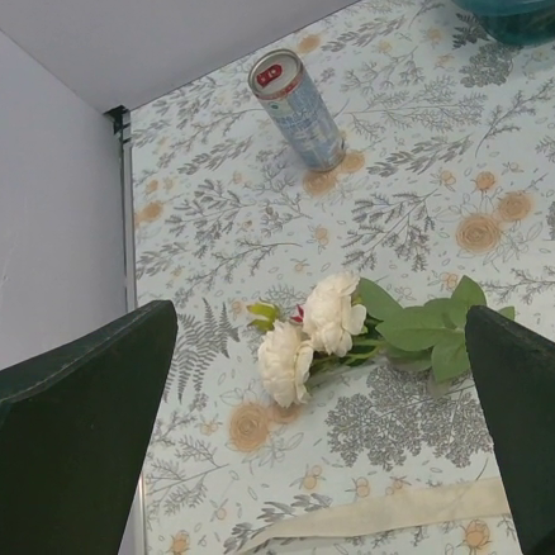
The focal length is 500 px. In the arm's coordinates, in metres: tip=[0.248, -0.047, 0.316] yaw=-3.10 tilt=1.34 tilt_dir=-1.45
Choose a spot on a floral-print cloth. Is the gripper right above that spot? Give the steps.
Floral-print cloth: pixel (466, 171)
Spot straight below the gripper: (439, 428)
Offset right in the image ≈ 0.050 m
Offset up in the image ≈ 0.239 m
Image right, in the arm's axes = (cos(yaw), sin(yaw)) = (cos(-3.10), sin(-3.10)) = (-0.999, -0.042)
Image up, in the arm's axes = (-sin(yaw), cos(yaw)) = (0.042, -0.999)
Move = offset right · image right + offset up · image up = 0.050 · (-0.999, -0.042) + 0.239 · (0.042, -0.999) = (-0.040, -0.241) m
Target = tip + move = (0.248, -0.047) + (-0.040, -0.241) = (0.208, -0.288) m
Distance to move = √((-0.040)² + (-0.241)²) = 0.244 m
Lined up (within 0.02 m)? 0.244 ≥ 0.02, so no
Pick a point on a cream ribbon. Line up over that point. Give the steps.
Cream ribbon: pixel (475, 498)
Spot straight below the gripper: (439, 428)
Offset right in the image ≈ 0.023 m
Offset up in the image ≈ -0.052 m
Image right, in the arm's axes = (cos(yaw), sin(yaw)) = (cos(-3.10), sin(-3.10)) = (-0.999, -0.042)
Image up, in the arm's axes = (-sin(yaw), cos(yaw)) = (0.042, -0.999)
Move = offset right · image right + offset up · image up = 0.023 · (-0.999, -0.042) + (-0.052) · (0.042, -0.999) = (-0.025, 0.051) m
Target = tip + move = (0.248, -0.047) + (-0.025, 0.051) = (0.223, 0.004) m
Distance to move = √((-0.025)² + 0.051²) = 0.057 m
Lined up already (within 0.02 m)? 0.057 ≥ 0.02, so no
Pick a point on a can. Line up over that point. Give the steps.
Can: pixel (280, 82)
Spot straight below the gripper: (439, 428)
Offset right in the image ≈ -0.097 m
Offset up in the image ≈ 0.278 m
Image right, in the arm's axes = (cos(yaw), sin(yaw)) = (cos(-3.10), sin(-3.10)) = (-0.999, -0.042)
Image up, in the arm's axes = (-sin(yaw), cos(yaw)) = (0.042, -0.999)
Move = offset right · image right + offset up · image up = -0.097 · (-0.999, -0.042) + 0.278 · (0.042, -0.999) = (0.109, -0.274) m
Target = tip + move = (0.248, -0.047) + (0.109, -0.274) = (0.357, -0.321) m
Distance to move = √(0.109² + (-0.274)²) = 0.295 m
Lined up already (within 0.02 m)? 0.295 ≥ 0.02, so no
